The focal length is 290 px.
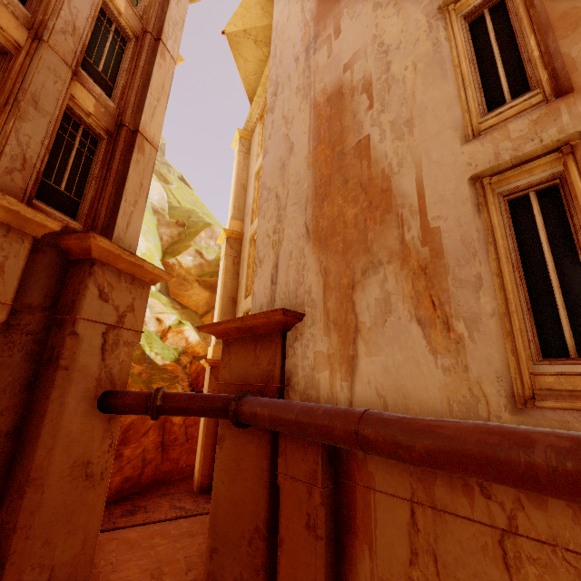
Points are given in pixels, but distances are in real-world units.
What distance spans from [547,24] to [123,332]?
9770mm

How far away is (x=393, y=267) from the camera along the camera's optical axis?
4930mm

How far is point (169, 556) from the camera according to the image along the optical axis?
784cm

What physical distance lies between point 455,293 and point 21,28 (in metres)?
9.75

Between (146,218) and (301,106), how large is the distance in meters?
17.4

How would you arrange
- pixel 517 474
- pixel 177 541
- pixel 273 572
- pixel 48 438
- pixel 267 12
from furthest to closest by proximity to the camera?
1. pixel 267 12
2. pixel 177 541
3. pixel 48 438
4. pixel 273 572
5. pixel 517 474

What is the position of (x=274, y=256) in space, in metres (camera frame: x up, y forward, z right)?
(0.87, 7.44, -0.41)

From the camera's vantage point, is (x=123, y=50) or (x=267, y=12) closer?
(x=123, y=50)

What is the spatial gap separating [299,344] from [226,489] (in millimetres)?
3671

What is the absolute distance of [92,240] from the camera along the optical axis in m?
6.25

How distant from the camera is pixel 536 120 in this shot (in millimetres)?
3908

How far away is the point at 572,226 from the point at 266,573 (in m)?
7.27

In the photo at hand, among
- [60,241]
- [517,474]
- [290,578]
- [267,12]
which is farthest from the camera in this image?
[267,12]

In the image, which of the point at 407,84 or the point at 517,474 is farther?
the point at 407,84

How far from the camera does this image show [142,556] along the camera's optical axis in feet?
25.7

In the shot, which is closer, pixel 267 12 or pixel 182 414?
pixel 182 414

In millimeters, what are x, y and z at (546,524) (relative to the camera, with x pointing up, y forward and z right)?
(-2361, 2934, 2590)

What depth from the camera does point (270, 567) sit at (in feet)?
17.1

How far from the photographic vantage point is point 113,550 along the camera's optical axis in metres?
8.04

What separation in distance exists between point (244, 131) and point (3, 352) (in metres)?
16.8

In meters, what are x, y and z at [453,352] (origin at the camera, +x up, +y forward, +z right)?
(-0.85, 3.97, 2.23)

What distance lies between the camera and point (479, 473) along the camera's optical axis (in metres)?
2.62

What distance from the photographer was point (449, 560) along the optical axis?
3422 millimetres
